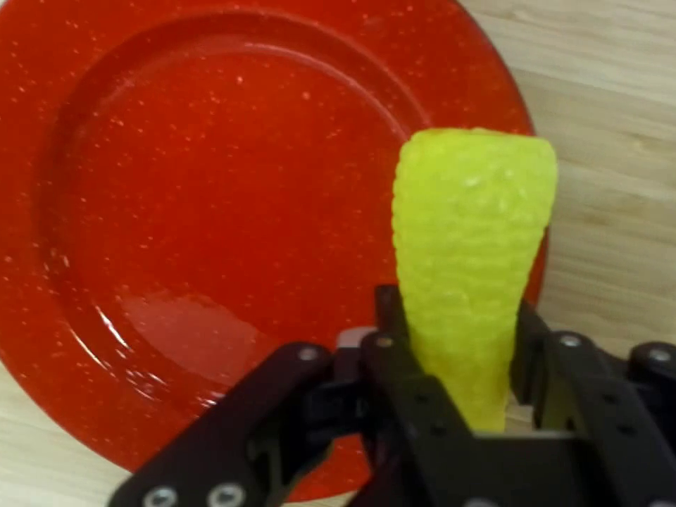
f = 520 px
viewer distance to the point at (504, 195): 12.7 cm
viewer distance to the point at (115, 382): 25.3 cm
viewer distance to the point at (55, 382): 25.3 cm
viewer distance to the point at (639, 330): 22.6 cm
